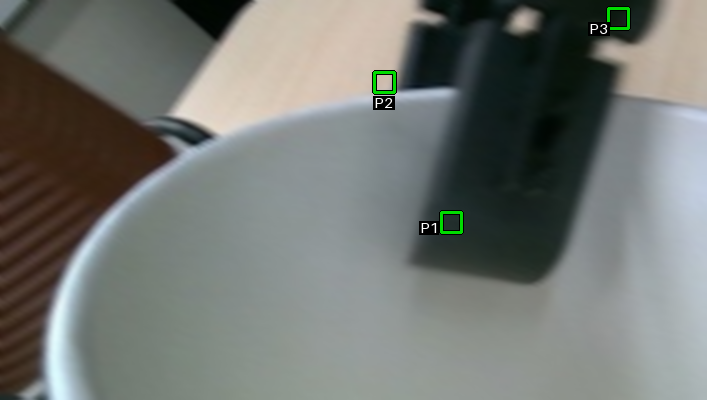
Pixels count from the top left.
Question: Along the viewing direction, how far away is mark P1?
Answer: 9.3 centimetres

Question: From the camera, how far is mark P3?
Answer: 7.7 centimetres

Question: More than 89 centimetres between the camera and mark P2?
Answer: no

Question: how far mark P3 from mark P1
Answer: 3.8 centimetres

